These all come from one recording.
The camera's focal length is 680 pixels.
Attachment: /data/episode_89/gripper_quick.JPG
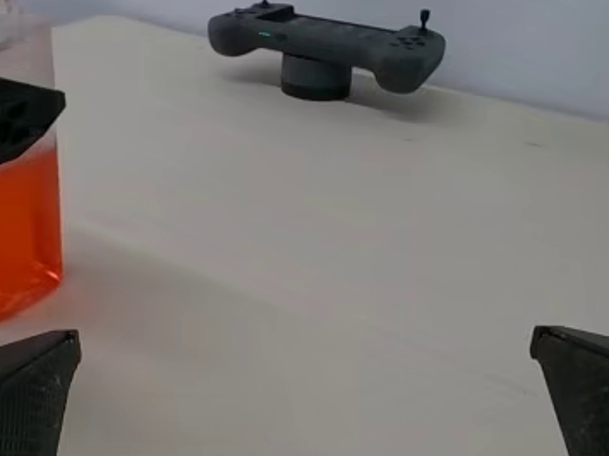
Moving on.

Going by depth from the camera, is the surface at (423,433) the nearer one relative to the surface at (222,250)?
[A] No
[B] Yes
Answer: B
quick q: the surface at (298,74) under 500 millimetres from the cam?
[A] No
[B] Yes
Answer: A
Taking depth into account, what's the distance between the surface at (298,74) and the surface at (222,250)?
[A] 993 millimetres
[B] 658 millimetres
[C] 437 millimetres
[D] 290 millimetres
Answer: D
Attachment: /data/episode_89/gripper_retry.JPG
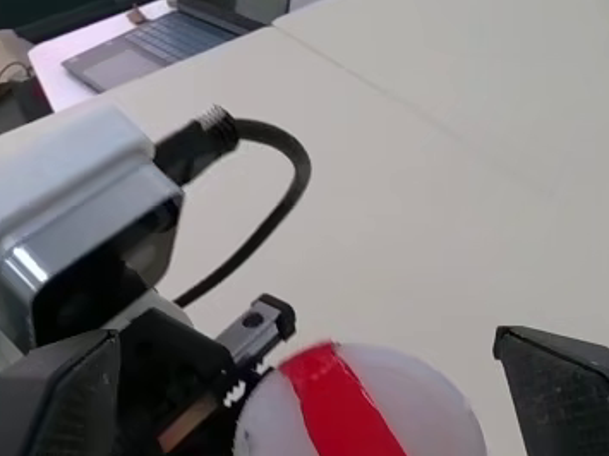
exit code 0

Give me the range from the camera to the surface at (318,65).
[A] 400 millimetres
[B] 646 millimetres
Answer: B
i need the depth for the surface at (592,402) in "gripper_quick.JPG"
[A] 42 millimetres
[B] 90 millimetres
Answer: B
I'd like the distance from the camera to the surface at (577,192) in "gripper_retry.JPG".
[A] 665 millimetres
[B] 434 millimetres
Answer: B
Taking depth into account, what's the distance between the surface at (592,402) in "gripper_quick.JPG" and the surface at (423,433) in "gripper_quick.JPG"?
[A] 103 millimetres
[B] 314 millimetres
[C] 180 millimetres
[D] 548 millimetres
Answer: C
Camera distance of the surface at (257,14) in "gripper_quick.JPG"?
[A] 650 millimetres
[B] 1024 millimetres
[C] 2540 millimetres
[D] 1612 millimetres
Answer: A
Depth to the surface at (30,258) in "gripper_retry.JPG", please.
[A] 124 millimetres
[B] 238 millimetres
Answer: A
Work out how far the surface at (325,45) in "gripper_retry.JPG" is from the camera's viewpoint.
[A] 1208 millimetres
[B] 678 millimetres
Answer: B
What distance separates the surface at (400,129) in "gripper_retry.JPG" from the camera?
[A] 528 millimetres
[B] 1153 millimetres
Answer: A
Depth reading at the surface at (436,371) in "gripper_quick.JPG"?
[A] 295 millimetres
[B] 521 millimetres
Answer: A
